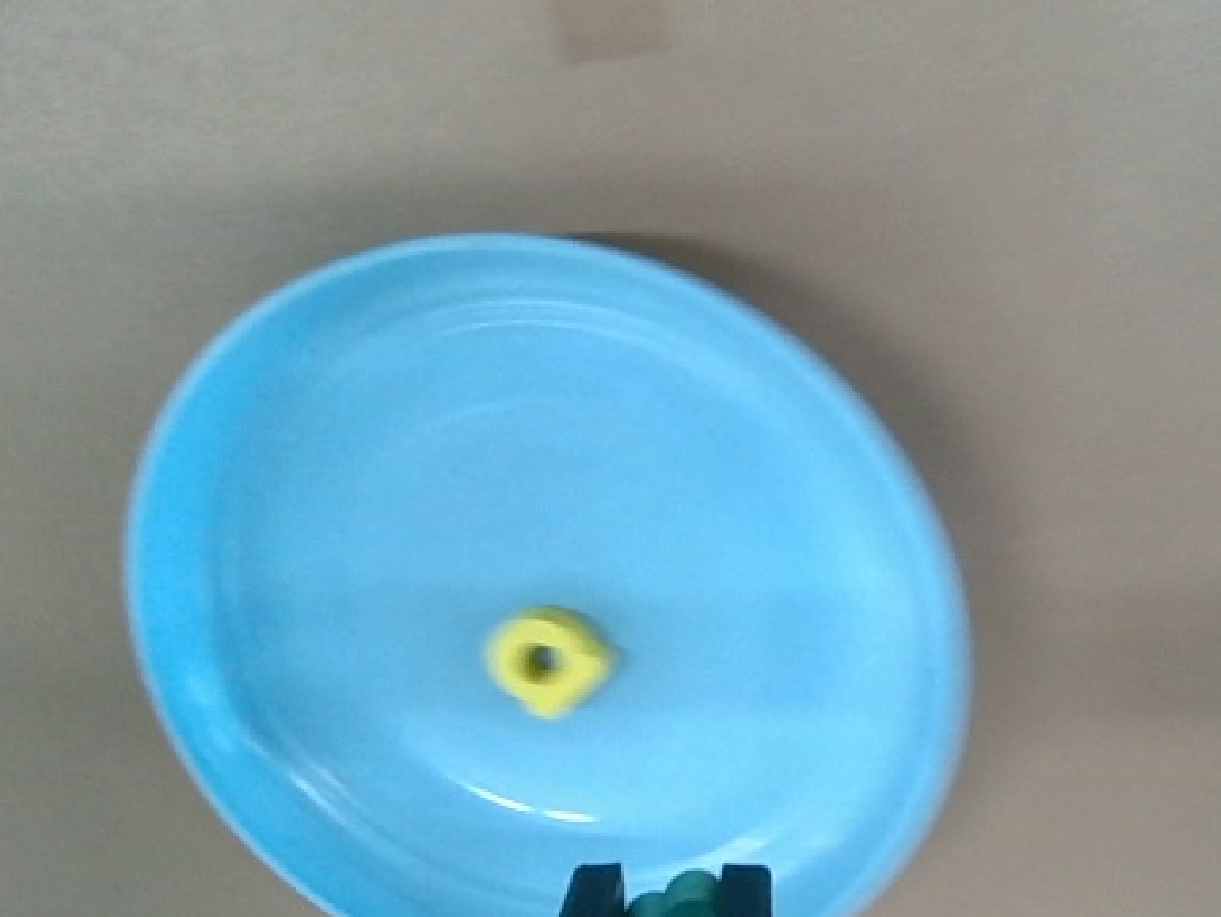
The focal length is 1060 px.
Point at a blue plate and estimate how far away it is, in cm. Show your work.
Pixel: (449, 435)
Edges: (131, 625), (955, 575)
Size in pixels = √((955 - 131)² + (625 - 575)²) = 826 px
Physical size ≈ 19.4 cm
Distance = focal length × physical size / size in pixels = 1060 × 19.4 / 826 = 24.9 cm
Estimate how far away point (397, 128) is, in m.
0.228
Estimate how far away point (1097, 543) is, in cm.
24.4
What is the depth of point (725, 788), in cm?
27.5
